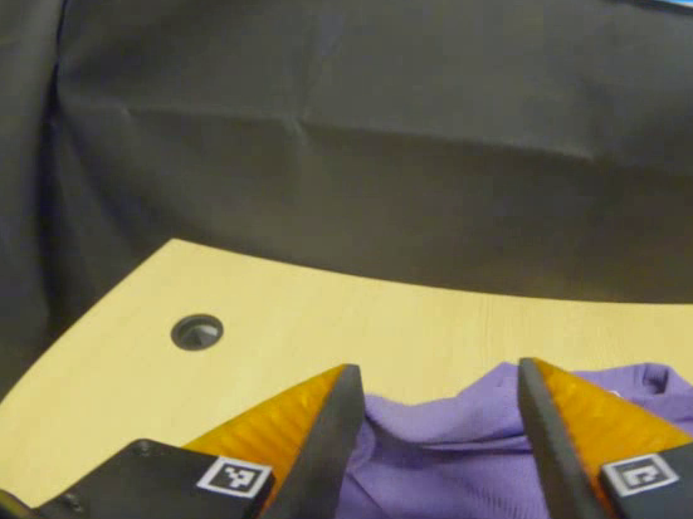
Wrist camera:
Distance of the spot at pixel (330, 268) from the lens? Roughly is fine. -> 55 cm
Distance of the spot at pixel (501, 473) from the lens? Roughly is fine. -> 24 cm
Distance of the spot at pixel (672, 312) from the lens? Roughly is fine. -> 38 cm
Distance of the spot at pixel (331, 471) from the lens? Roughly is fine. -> 11 cm
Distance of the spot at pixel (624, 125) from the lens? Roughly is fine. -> 30 cm
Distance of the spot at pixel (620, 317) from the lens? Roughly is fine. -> 39 cm
